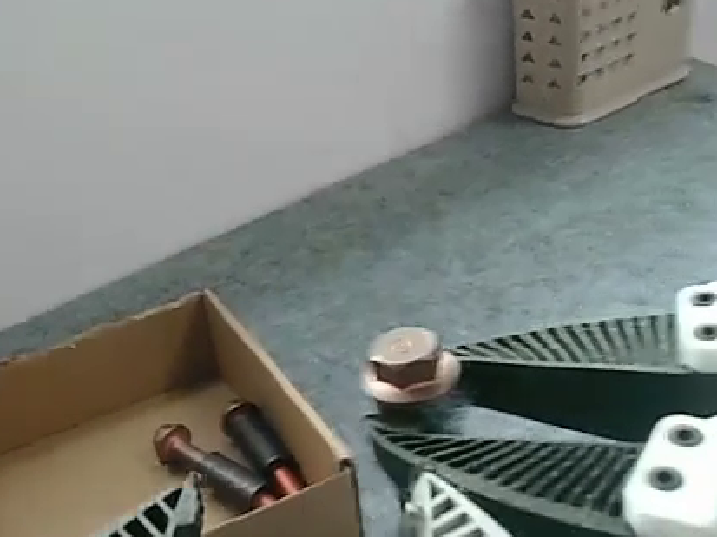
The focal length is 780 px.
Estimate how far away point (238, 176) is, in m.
0.54
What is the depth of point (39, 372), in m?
0.39
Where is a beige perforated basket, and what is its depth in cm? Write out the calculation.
Pixel: (599, 32)
Opposite edges: (514, 43), (690, 43)
Span in the image = 690 - 514 = 176 px
True span ~ 12.6 cm
Depth = focal length * true span / span in the image = 780 * 12.6 / 176 = 55.8 cm
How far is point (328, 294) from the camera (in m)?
0.48
